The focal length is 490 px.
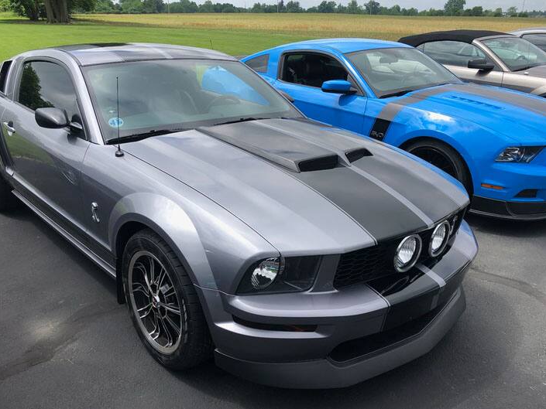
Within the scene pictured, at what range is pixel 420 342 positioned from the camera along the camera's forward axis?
7.51ft

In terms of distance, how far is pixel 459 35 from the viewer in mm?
7270

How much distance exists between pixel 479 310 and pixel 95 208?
2403 mm

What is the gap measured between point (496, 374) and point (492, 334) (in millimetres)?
379

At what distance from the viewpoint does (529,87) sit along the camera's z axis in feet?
21.7

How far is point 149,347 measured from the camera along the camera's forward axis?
2541mm

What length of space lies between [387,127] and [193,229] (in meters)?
2.96

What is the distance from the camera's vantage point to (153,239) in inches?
90.7

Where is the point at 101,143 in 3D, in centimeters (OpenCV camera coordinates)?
(-98, -35, 279)

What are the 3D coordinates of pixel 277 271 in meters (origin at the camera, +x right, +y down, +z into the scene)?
(0.02, 0.27, 2.00)

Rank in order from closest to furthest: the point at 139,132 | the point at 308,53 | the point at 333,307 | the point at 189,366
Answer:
the point at 333,307, the point at 189,366, the point at 139,132, the point at 308,53

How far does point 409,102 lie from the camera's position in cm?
457

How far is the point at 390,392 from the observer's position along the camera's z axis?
2353 millimetres

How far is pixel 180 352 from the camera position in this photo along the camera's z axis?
2312 millimetres

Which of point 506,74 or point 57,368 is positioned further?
point 506,74

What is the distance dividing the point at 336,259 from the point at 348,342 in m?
0.40

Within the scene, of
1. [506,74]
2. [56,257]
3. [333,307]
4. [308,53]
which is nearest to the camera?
[333,307]

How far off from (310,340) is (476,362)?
1139mm

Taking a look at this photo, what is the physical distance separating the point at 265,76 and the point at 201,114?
2786 millimetres

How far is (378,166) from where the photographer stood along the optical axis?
273 centimetres

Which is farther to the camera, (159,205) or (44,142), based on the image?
(44,142)

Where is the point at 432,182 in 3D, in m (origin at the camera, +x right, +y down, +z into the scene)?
(0.88, -0.12, 2.69)

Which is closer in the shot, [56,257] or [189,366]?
[189,366]
